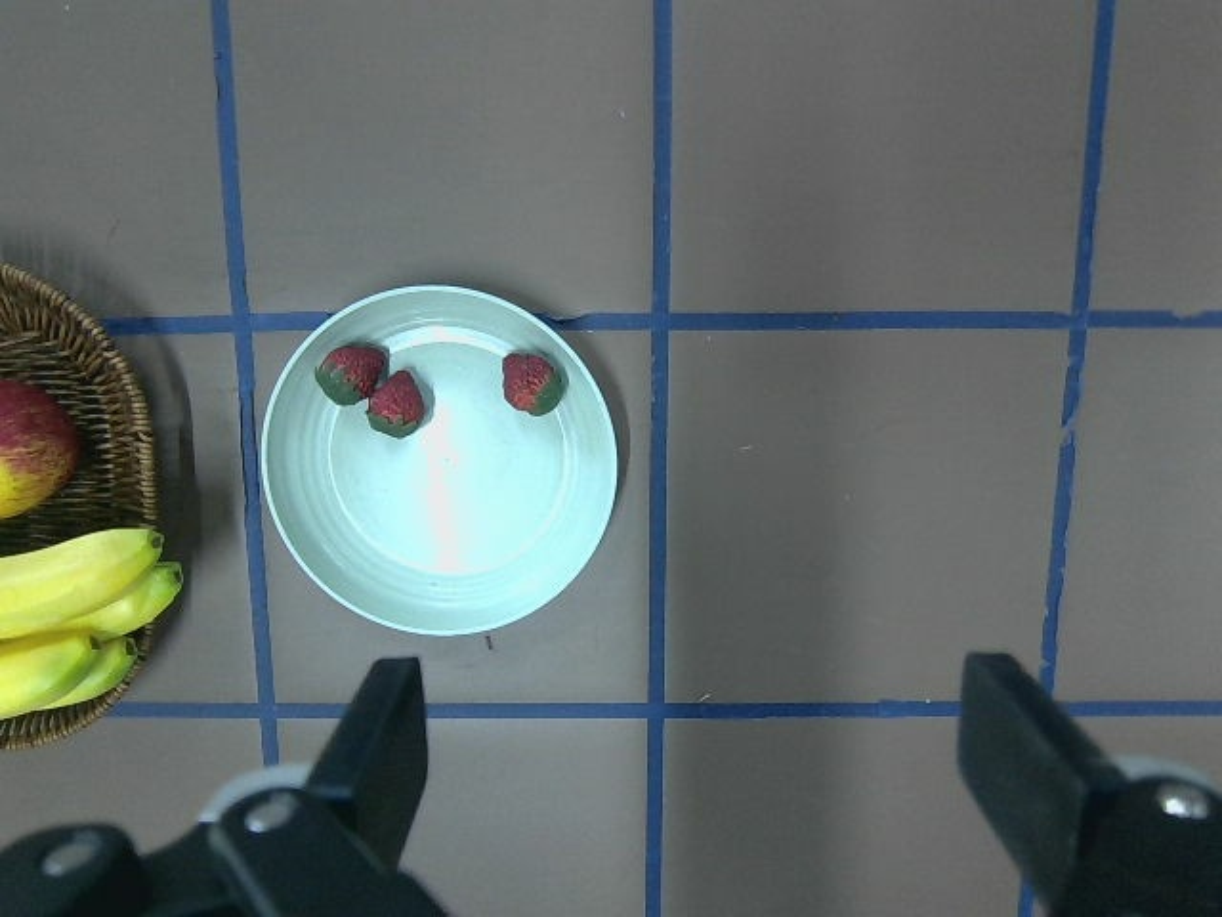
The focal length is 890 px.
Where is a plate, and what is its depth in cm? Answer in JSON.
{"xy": [449, 554], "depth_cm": 52.8}
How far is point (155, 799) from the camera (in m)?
0.56
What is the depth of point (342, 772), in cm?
11.0
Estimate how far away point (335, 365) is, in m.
0.48
